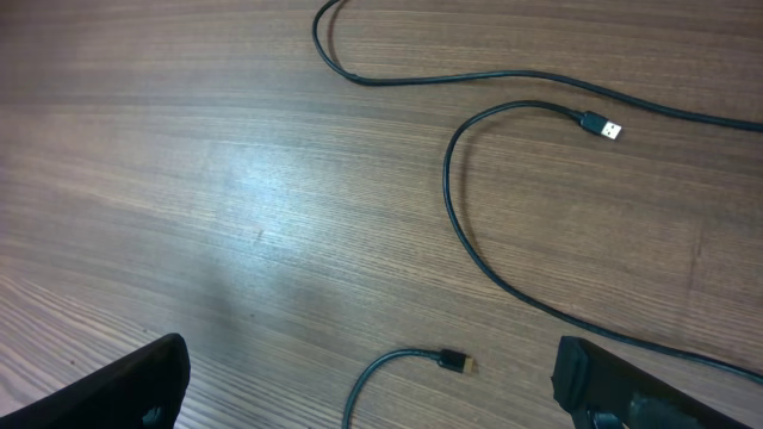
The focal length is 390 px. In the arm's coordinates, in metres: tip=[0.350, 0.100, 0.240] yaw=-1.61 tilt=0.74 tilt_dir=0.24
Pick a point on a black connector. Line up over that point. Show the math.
Black connector: pixel (454, 361)
Spot straight below the gripper: (450, 333)
Error right in the picture ~ 0.003 m
Error up in the picture ~ -0.022 m
Picture right, in the arm's axes = (cos(yaw), sin(yaw)) = (cos(-1.61), sin(-1.61)) = (-0.039, -0.999)
Picture up, in the arm's axes = (-sin(yaw), cos(yaw)) = (0.999, -0.039)
Move = error right * picture right + error up * picture up = 0.003 * (-0.039, -0.999) + (-0.022) * (0.999, -0.039) = (-0.022, -0.002) m
New position = tip + move = (0.350, 0.100) + (-0.022, -0.002) = (0.328, 0.098) m
Distance to move = sqrt((-0.022)**2 + (-0.002)**2) = 0.022 m
Lined up to begin with (within 0.02 m)? 0.022 >= 0.02, so no
